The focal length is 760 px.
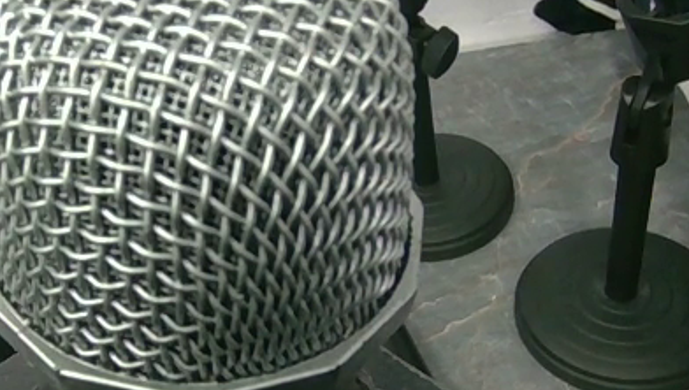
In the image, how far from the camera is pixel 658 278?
17.95 inches

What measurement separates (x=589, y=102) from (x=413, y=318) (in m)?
0.227

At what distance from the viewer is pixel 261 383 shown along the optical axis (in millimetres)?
75

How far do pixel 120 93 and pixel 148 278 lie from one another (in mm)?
17

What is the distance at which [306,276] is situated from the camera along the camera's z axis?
0.074m

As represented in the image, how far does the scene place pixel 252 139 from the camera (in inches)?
2.64

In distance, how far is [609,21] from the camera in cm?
65.3

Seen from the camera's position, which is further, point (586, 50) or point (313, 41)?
point (586, 50)

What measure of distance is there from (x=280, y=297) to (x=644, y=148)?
325 mm

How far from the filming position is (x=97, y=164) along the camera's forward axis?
0.066 metres

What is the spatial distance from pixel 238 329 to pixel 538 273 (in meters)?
0.428

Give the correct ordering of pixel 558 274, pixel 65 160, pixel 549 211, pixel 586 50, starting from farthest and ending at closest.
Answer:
pixel 586 50 > pixel 549 211 > pixel 558 274 > pixel 65 160

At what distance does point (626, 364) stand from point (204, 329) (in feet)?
1.315

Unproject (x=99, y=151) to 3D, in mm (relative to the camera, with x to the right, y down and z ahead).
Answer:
(-22, -4, 66)

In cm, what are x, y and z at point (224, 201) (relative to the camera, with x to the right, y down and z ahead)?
(-1.1, 0.1, 6.8)

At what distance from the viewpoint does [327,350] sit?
8.0 centimetres

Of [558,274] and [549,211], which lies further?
[549,211]

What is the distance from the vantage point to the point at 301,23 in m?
0.071

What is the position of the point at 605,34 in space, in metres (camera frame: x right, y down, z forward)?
(0.202, -0.127, 0.651)

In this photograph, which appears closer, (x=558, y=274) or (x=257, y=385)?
(x=257, y=385)

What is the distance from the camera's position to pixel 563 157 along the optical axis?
0.563 metres

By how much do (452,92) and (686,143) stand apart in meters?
0.170

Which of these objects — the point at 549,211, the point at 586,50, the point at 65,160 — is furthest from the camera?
the point at 586,50
